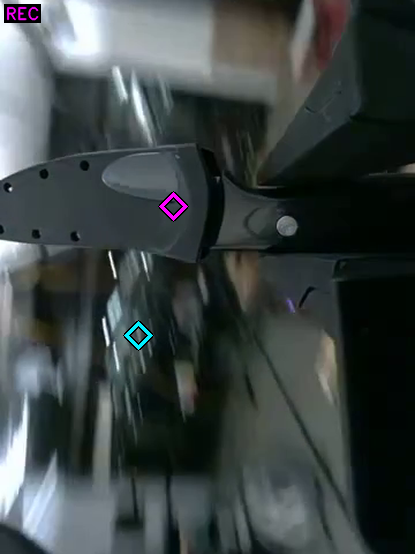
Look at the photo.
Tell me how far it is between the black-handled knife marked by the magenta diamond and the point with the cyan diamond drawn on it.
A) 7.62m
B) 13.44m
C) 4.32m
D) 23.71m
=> C) 4.32m
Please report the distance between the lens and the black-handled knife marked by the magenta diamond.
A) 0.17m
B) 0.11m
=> B) 0.11m
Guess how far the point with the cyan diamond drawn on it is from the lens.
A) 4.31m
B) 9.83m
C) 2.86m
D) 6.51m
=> A) 4.31m
